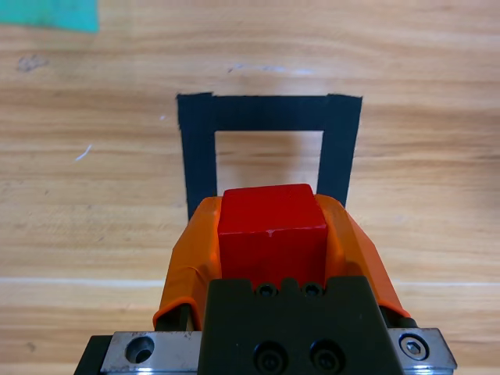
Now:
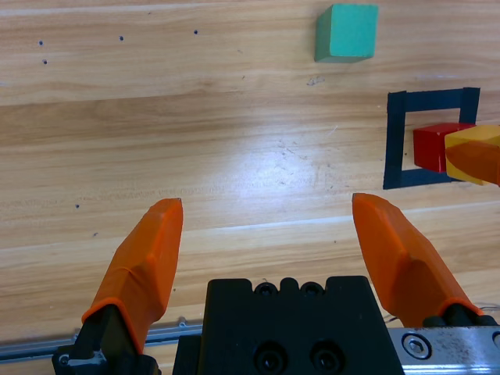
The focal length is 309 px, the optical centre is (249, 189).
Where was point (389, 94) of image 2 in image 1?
[179, 98]
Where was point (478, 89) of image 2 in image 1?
[359, 99]
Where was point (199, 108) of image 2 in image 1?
out of view
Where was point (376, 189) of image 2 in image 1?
hidden
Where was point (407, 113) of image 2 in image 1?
[218, 133]
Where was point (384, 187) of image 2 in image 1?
hidden
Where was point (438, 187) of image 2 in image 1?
hidden
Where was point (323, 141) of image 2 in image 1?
[71, 170]
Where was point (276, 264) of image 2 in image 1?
[41, 329]
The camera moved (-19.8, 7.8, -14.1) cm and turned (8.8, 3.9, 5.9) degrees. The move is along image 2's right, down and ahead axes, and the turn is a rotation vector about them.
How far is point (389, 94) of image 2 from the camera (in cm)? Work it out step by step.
Same point in image 1: (179, 98)
Lens distortion: small
Corrected for the turn = (179, 98) rotated by (-8.8, -3.9, -5.9) degrees = (153, 155)
Shift in x = 153 - 389 = -236 px
Pixels from centre = 153 - 249 = -96 px
Depth = (focal length · move right - pixels from centre · move ahead) / shift = (309 · (-19.8) - (-96) · (-14.1)) / (-236) = (-6118.2 - 1353.6) / (-236) = -7471.8 / (-236) = 31.7 cm
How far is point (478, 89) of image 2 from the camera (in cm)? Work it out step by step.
Same point in image 1: (359, 99)
Lens distortion: small
Corrected for the turn = (359, 99) rotated by (-8.8, -3.9, -5.9) degrees = (326, 141)
Shift in x = 326 - 478 = -152 px
Pixels from centre = 326 - 249 = 77 px
Depth = (focal length · move right - pixels from centre · move ahead) / shift = (309 · (-19.8) - 77 · (-14.1)) / (-152) = (-6118.2 - (-1085.7)) / (-152) = -5032.5 / (-152) = 33.1 cm
